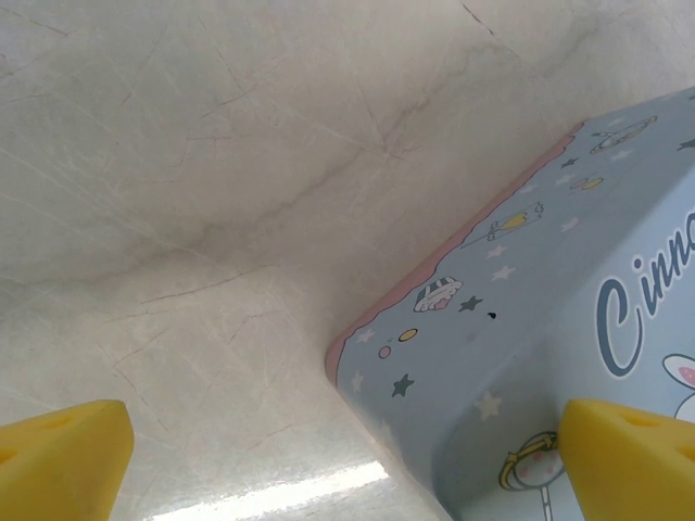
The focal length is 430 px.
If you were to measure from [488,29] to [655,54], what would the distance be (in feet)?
0.331

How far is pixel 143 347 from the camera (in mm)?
132

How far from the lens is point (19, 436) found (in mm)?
73

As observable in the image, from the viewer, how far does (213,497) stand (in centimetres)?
14.2

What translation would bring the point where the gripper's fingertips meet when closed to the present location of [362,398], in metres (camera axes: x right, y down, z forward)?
(0.005, 0.000, 0.017)

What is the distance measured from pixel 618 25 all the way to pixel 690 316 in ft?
0.533

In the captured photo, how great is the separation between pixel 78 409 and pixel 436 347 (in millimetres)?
79

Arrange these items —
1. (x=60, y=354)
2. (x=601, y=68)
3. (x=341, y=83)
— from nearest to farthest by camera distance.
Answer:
(x=60, y=354), (x=341, y=83), (x=601, y=68)

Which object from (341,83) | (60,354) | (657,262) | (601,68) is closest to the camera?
(657,262)

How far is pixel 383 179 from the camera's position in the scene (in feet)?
0.521

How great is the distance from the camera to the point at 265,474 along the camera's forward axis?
0.148m

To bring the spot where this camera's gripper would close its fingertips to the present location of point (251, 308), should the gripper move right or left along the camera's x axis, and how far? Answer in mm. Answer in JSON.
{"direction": "left", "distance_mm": 31}

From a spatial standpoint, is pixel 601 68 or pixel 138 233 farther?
pixel 601 68

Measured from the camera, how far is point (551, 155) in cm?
17.5

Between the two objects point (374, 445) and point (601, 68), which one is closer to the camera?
point (374, 445)

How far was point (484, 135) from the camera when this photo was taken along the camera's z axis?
0.174 metres

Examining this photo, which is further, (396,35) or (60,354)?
(396,35)

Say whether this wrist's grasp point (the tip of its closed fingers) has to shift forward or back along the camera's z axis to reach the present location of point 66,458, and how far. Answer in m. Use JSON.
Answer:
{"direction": "back", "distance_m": 0.020}

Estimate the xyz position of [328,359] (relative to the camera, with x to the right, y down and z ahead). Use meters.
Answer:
(-0.005, 0.034, 0.150)

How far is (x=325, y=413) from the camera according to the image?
154 millimetres

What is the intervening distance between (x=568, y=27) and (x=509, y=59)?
38 mm

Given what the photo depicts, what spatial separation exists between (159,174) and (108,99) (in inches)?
1.01

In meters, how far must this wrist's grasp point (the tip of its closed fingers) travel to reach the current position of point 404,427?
0.013

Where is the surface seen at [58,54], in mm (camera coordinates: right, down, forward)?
(-81, -60, 121)

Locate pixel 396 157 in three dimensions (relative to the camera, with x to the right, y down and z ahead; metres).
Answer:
(0.021, -0.039, 0.160)

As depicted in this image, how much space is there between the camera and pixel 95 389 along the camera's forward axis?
128 millimetres

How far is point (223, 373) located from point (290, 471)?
4.4 cm
